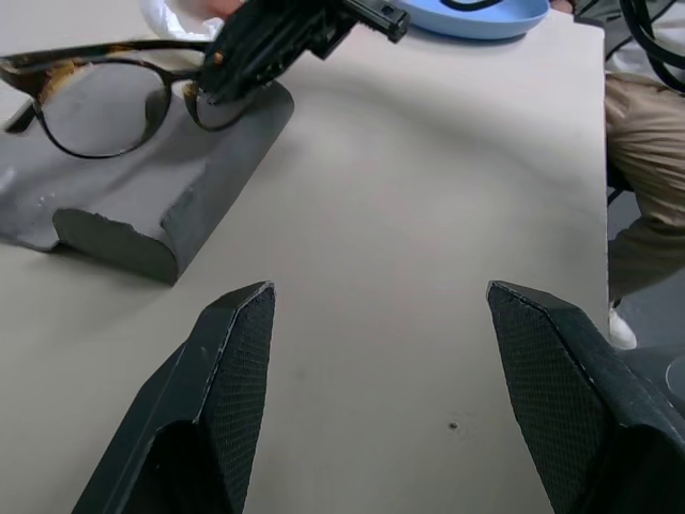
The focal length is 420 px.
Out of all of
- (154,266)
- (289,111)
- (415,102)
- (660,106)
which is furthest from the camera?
(660,106)

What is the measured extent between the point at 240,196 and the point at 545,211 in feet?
0.60

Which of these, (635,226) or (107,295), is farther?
(635,226)

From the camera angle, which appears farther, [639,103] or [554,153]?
[639,103]

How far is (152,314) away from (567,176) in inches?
10.70

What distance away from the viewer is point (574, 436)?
0.07 m

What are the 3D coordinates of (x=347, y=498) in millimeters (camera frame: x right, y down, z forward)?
(2, 78, 138)

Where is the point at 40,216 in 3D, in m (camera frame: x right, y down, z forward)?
(-0.151, -0.022, 0.210)

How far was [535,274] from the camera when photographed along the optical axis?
224 mm

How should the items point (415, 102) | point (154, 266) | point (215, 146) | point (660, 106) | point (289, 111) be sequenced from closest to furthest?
point (154, 266) → point (215, 146) → point (289, 111) → point (415, 102) → point (660, 106)

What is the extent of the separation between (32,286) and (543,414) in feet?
0.69

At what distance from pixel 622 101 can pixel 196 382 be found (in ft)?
3.67

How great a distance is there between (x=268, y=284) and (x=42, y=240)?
0.17 metres

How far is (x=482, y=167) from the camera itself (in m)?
0.28

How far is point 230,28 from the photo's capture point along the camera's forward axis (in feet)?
0.69

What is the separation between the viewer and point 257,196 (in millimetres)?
241

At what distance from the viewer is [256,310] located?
0.286 ft

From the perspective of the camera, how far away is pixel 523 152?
0.992 ft

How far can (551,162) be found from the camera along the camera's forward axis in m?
0.30

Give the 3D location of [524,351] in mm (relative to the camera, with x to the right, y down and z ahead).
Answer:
(36, 18, 83)

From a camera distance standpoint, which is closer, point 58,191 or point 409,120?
point 58,191

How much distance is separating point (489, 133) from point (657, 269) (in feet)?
2.94

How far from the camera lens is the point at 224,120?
232 millimetres
